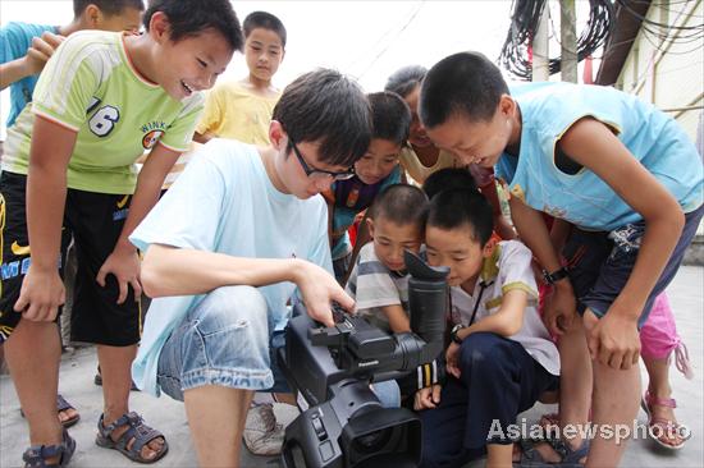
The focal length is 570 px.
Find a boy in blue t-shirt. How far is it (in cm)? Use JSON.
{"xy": [366, 178], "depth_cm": 175.8}
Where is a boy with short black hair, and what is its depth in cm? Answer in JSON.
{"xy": [392, 276], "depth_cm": 165.1}
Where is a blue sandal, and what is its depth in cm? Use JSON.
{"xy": [129, 435], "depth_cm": 154.5}
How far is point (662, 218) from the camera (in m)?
1.246
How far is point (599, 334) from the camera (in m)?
1.323
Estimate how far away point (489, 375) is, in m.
1.365
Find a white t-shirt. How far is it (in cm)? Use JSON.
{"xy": [232, 229], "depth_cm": 129.2}
